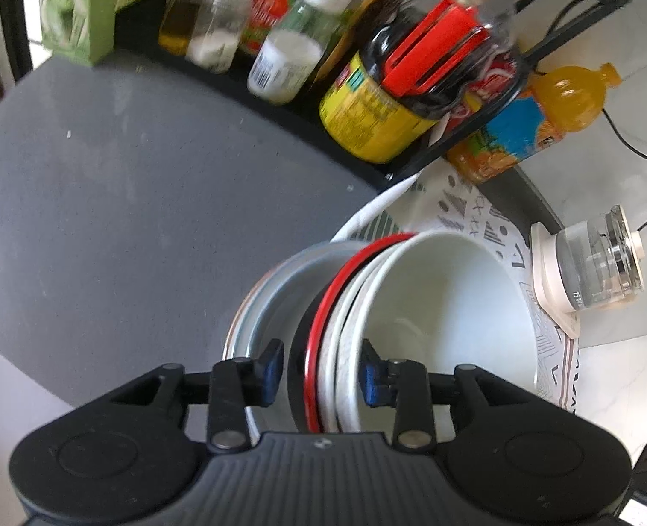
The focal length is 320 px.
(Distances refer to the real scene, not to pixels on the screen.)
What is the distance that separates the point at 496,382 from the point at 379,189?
10.22 inches

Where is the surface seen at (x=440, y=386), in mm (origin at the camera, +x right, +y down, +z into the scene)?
(39, 41, 95)

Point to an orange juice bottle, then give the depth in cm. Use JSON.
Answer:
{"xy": [538, 113], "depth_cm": 28.1}

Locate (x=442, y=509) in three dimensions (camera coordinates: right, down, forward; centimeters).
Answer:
(2.0, 4.1, 3.9)

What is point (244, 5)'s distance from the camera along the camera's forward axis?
0.201 meters

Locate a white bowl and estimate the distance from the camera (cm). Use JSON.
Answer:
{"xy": [444, 292], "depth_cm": 19.6}

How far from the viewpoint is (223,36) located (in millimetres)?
224

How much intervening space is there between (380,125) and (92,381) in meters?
0.297

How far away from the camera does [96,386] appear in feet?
0.539

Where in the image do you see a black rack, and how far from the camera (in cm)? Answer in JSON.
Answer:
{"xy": [367, 165], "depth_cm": 29.4}

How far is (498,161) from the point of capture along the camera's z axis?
14.07 inches

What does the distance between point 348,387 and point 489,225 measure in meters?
0.389

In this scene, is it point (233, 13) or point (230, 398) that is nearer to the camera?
point (230, 398)

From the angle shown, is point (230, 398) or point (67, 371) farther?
point (67, 371)

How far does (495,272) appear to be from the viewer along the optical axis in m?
0.175

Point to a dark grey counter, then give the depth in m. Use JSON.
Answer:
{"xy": [133, 178], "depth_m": 0.213}

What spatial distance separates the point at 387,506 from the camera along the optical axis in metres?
0.041

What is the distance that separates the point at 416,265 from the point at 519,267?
33.0cm

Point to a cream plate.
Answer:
[346,327]

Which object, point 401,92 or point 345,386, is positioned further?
point 401,92

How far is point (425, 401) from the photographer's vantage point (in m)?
0.076

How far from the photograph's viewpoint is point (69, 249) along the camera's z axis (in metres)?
0.177

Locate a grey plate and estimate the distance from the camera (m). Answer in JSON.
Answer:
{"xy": [278, 292], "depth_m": 0.193}
